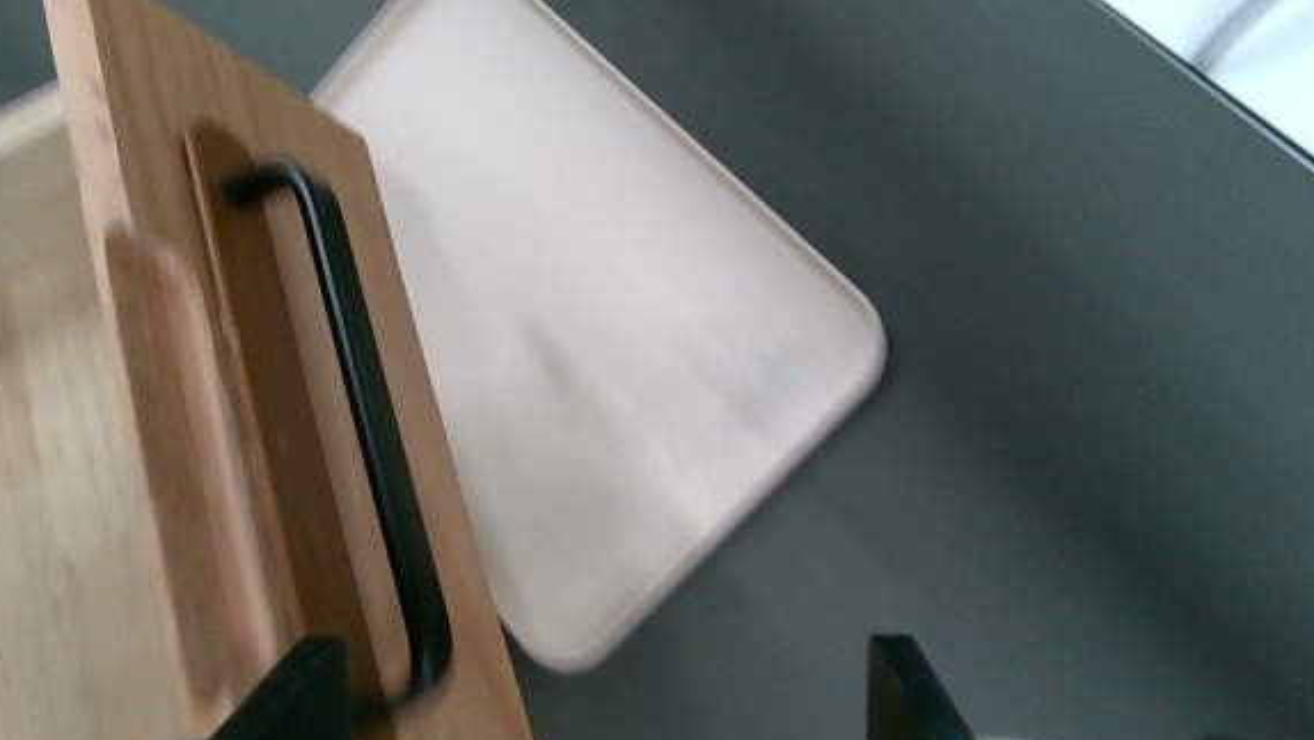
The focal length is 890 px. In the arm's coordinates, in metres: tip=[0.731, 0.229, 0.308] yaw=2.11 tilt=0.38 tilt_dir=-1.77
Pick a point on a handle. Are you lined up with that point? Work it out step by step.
Handle: pixel (410, 564)
Where the gripper would land: (814, 520)
Offset right in the picture ≈ -0.074 m
Offset up in the picture ≈ 0.007 m (as if seen from straight overhead; perspective puts the point's pixel below the landing spot)
Picture right, in the arm's axes = (cos(yaw), sin(yaw)) = (cos(2.11), sin(2.11)) = (-0.513, 0.858)
Picture up, in the arm's axes = (-sin(yaw), cos(yaw)) = (-0.858, -0.513)
Move = offset right * picture right + offset up * picture up = -0.074 * (-0.513, 0.858) + 0.007 * (-0.858, -0.513) = (0.032, -0.067) m
Goal = tip + move = (0.731, 0.229) + (0.032, -0.067) = (0.763, 0.162) m
Distance to move = sqrt(0.032^2 + (-0.067)^2) = 0.074 m
Lined up (within 0.02 m)? 0.074 >= 0.02, so no
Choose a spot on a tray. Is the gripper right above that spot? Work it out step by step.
Tray: pixel (646, 349)
Where the gripper would land: (814, 520)
Offset right in the picture ≈ -0.090 m
Offset up in the picture ≈ 0.096 m
Picture right, in the arm's axes = (cos(yaw), sin(yaw)) = (cos(2.11), sin(2.11)) = (-0.513, 0.858)
Picture up, in the arm's axes = (-sin(yaw), cos(yaw)) = (-0.858, -0.513)
Move = offset right * picture right + offset up * picture up = -0.090 * (-0.513, 0.858) + 0.096 * (-0.858, -0.513) = (-0.036, -0.126) m
Goal = tip + move = (0.731, 0.229) + (-0.036, -0.126) = (0.695, 0.103) m
Distance to move = sqrt((-0.036)^2 + (-0.126)^2) = 0.131 m
Lined up (within 0.02 m)? 0.131 >= 0.02, so no
